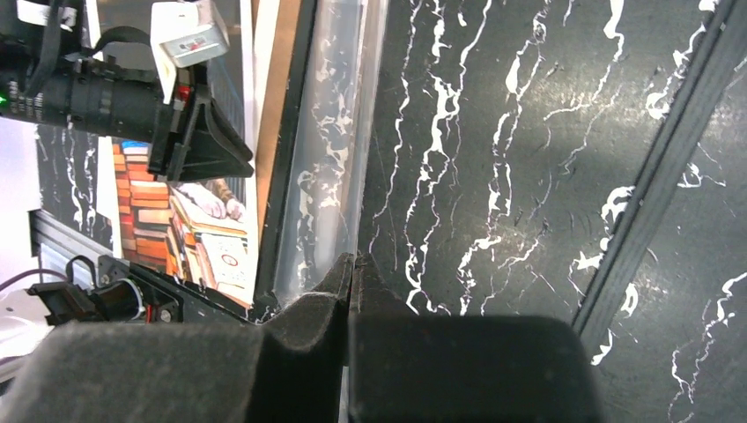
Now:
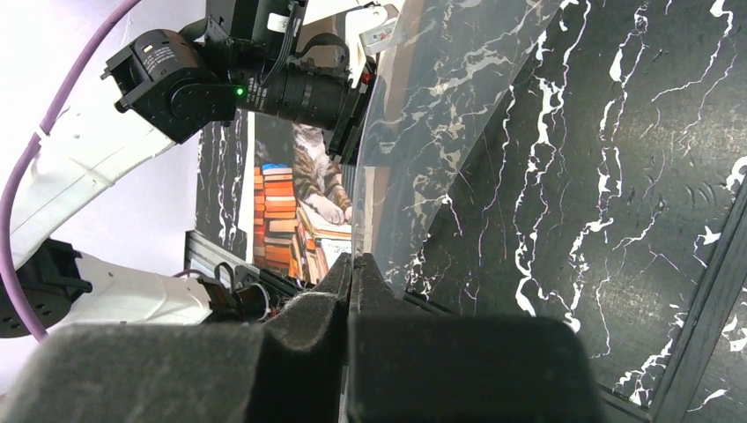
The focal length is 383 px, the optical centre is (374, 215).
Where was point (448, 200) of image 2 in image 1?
[336, 202]
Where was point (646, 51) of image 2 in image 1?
[542, 64]
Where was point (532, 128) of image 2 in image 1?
[426, 133]
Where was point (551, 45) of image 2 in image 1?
[448, 40]
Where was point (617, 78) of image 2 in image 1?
[513, 90]
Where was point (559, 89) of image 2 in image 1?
[455, 93]
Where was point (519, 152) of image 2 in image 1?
[411, 158]
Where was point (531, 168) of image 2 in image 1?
[424, 177]
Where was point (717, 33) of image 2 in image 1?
[608, 56]
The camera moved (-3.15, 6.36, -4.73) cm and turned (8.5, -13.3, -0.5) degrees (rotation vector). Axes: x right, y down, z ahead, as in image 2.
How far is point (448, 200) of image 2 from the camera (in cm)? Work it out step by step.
Same point in image 1: (336, 202)
Lens distortion: small
Corrected for the turn = (336, 202) rotated by (-8.5, 13.3, 0.5) degrees = (425, 259)
Shift in y = 259 - 200 = 59 px
Pixels from centre = 259 - 215 = 44 px
Depth = (focal length × move down - pixels from centre × move ahead) / shift = (383 × 6.36 - 44 × (-4.73)) / 59 = (2435.88 - (-208.12)) / 59 = 2644 / 59 = 44.8 cm
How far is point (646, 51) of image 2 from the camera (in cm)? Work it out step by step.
Same point in image 1: (542, 64)
Lens distortion: small
Corrected for the turn = (542, 64) rotated by (-8.5, 13.3, 0.5) degrees = (651, 112)
Shift in y = 112 - 51 = 61 px
Pixels from centre = 112 - 215 = -103 px
Depth = (focal length × move down - pixels from centre × move ahead) / shift = (383 × 6.36 - (-103) × (-4.73)) / 61 = (2435.88 - 487.19) / 61 = 1948.69 / 61 = 31.9 cm
